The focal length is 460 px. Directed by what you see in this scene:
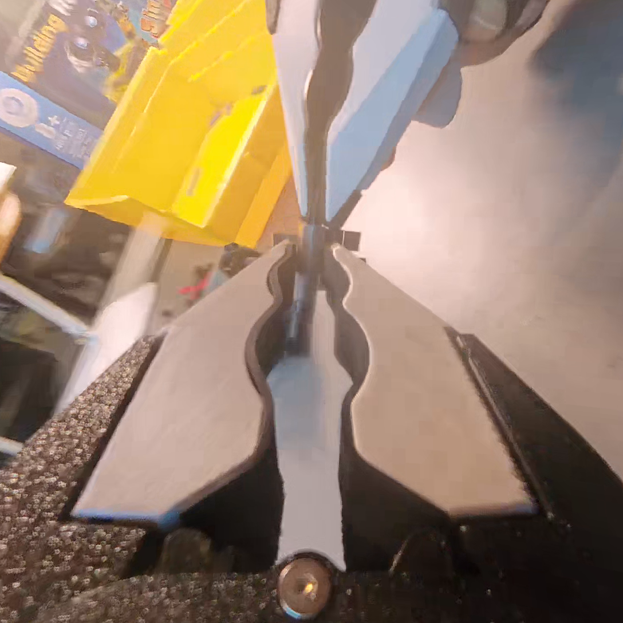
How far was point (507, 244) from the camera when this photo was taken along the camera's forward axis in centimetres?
19.2

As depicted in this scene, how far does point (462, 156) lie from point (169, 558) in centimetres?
22.5

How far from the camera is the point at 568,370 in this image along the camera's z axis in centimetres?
15.5

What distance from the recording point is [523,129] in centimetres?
20.9

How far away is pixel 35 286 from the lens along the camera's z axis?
7.081 ft

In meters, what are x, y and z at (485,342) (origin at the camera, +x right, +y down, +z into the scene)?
(0.069, 0.012, 0.182)

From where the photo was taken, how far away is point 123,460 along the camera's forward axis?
7.2cm

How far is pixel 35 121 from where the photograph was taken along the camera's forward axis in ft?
1.92

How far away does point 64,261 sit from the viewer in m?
2.25

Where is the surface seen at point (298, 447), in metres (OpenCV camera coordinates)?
(-0.007, 0.069, 0.238)

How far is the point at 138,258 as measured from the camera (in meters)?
0.61

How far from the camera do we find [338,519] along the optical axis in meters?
0.20

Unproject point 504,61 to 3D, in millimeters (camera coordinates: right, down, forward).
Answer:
(101, -130, 235)
